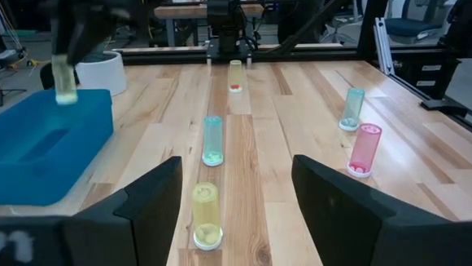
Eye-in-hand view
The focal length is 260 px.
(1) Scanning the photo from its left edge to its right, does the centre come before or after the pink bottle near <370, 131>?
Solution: Before
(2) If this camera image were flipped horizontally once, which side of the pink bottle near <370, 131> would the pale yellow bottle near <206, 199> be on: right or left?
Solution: Right
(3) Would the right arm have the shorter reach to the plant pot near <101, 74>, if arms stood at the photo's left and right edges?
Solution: No
